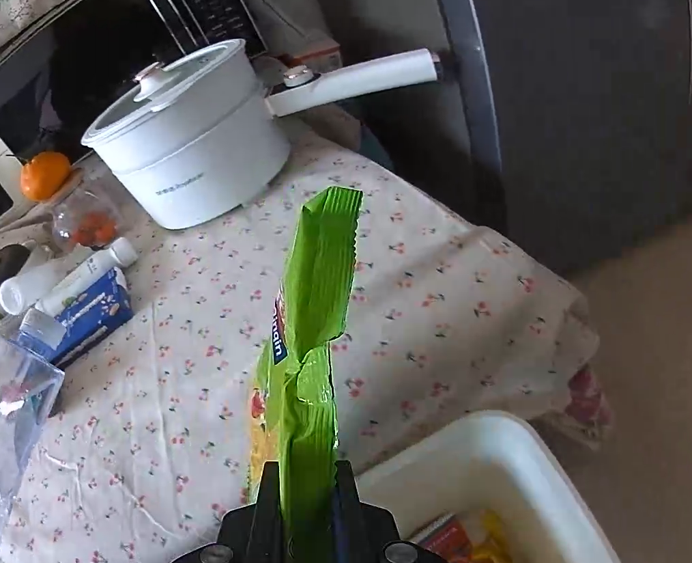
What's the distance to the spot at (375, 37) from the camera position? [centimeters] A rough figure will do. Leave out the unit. 62
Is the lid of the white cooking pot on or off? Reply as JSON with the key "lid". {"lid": "on"}
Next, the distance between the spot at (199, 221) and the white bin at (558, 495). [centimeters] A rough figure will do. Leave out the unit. 47
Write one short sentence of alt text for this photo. A gripper holds a green packet near a table with a floral cloth and a white pot.
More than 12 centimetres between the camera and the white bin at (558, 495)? yes
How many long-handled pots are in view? Just one
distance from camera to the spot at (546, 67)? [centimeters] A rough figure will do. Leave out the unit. 39
